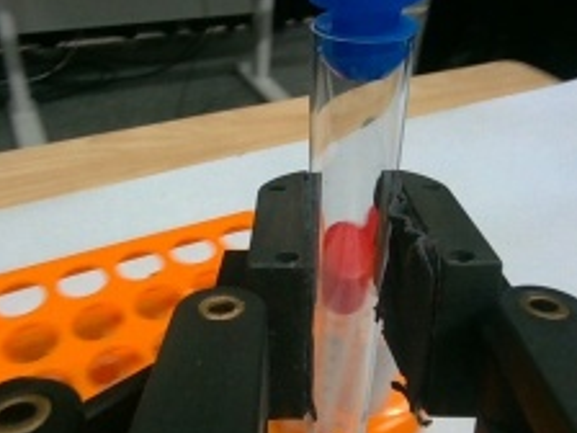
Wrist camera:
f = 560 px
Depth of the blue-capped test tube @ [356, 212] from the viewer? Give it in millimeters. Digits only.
78
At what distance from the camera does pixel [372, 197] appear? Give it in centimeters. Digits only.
7.7
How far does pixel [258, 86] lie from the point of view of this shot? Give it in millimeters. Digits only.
1841
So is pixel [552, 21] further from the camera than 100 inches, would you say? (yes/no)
No
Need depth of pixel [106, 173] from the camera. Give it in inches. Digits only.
15.1
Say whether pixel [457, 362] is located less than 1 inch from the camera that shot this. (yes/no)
No
